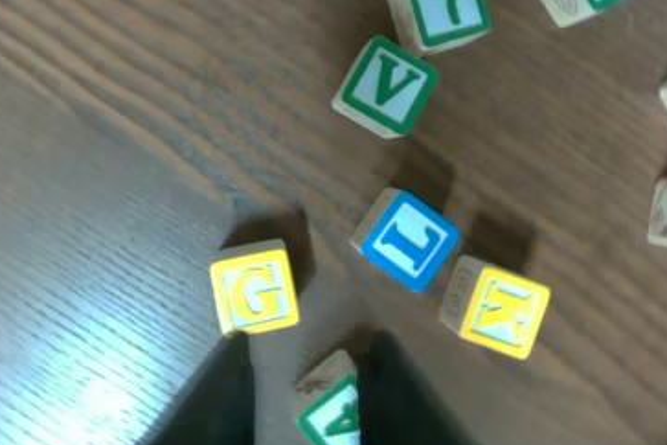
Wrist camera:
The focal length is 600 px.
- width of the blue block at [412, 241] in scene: 3.1 cm
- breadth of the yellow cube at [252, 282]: 3.0 cm
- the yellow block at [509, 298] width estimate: 2.9 cm
